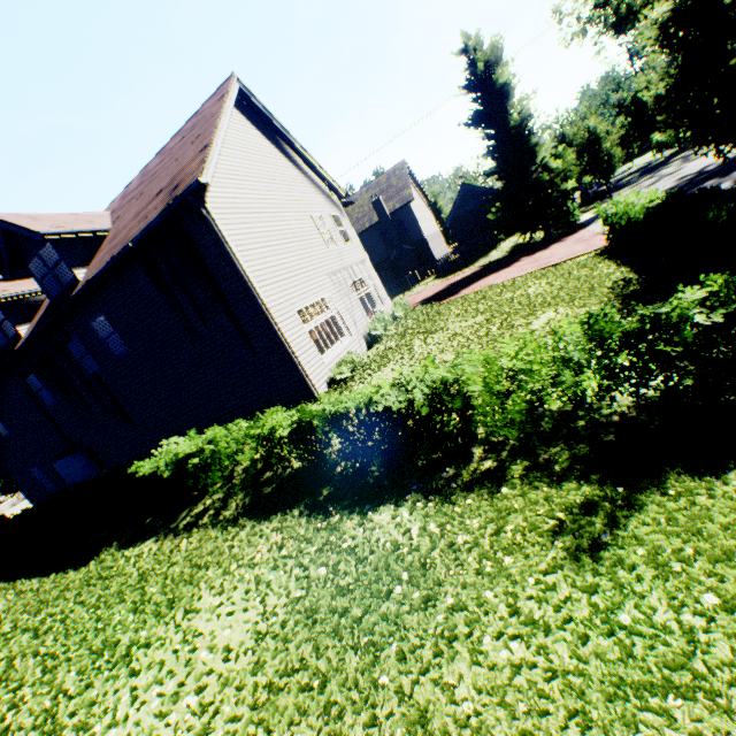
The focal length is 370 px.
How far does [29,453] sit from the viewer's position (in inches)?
727

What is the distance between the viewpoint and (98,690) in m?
4.65

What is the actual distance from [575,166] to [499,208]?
259 inches

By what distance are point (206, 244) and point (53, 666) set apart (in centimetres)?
960

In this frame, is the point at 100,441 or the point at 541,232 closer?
the point at 100,441

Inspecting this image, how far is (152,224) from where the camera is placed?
10531mm

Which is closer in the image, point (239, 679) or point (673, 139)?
point (239, 679)

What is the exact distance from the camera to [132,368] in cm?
1373

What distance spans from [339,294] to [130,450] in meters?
11.1

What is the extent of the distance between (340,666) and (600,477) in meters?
3.57

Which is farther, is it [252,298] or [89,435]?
[89,435]

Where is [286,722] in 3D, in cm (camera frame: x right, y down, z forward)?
(-73, 321, 333)

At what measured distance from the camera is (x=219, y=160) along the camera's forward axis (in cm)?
1155

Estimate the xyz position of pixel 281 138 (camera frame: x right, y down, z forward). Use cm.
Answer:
(-374, -988, 1585)

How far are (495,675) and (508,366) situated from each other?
12.3 ft

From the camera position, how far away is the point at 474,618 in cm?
353

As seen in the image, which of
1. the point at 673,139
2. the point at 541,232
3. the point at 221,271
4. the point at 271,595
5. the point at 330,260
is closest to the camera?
the point at 271,595

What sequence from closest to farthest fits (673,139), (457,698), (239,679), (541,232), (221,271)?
(457,698), (239,679), (221,271), (541,232), (673,139)

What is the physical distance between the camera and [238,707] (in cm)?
369

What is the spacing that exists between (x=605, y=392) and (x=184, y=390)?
12.9m

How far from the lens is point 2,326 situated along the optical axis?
16562 millimetres

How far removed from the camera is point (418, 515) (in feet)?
17.1

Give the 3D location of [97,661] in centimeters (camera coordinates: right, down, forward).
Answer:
(-380, 412, 516)
